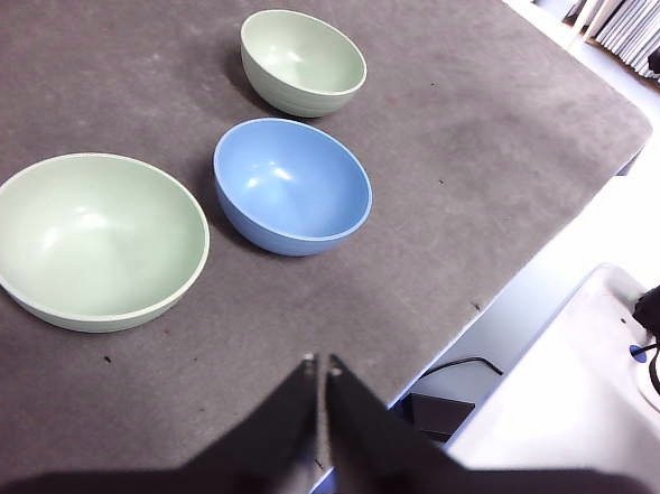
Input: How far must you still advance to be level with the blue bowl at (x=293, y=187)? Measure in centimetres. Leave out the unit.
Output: 36.2
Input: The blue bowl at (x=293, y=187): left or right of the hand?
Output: left
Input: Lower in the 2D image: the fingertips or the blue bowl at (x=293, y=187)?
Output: the fingertips
